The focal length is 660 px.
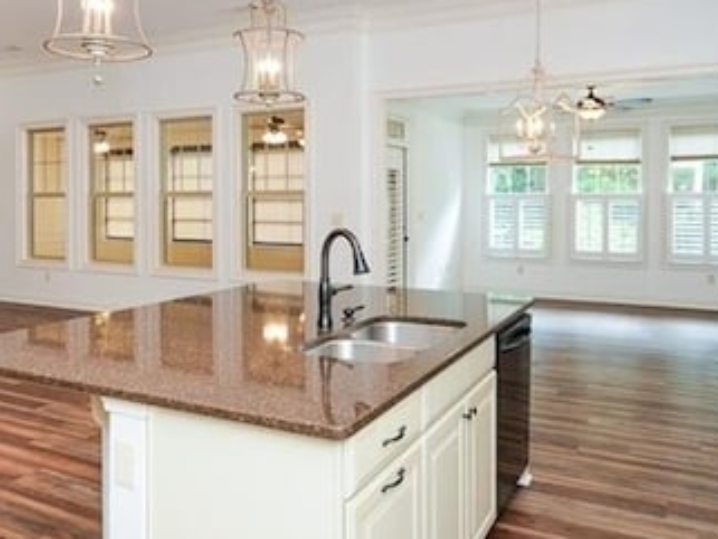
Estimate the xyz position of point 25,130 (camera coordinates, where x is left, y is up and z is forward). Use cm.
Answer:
(408, 171, 790)

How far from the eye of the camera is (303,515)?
1.56 metres

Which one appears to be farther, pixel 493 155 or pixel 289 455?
pixel 493 155

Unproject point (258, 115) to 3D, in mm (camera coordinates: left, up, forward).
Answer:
(1042, 1608, 6678)

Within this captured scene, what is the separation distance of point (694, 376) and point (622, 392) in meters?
0.84

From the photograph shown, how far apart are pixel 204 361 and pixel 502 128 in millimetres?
7997

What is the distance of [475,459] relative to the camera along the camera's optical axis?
94.9 inches

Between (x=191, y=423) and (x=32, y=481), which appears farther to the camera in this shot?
(x=32, y=481)

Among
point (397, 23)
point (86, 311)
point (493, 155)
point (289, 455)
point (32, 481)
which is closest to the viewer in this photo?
point (289, 455)

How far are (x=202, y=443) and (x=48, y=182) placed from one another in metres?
7.56

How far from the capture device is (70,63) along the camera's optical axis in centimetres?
754

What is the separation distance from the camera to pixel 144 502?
1.76 metres

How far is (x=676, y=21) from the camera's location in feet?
15.5

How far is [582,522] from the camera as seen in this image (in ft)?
9.42

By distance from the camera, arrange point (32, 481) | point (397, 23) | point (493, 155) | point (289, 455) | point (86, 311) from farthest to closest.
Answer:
1. point (493, 155)
2. point (86, 311)
3. point (397, 23)
4. point (32, 481)
5. point (289, 455)

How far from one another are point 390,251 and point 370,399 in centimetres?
580

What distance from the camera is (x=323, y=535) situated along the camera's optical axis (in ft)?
5.06

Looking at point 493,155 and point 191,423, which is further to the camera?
point 493,155

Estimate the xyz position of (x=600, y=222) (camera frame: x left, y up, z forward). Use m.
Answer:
(-3.29, 0.66, 8.96)

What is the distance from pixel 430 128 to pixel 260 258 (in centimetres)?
316

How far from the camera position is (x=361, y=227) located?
596cm

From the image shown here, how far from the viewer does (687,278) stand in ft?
27.8

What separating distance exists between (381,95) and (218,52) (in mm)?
1893
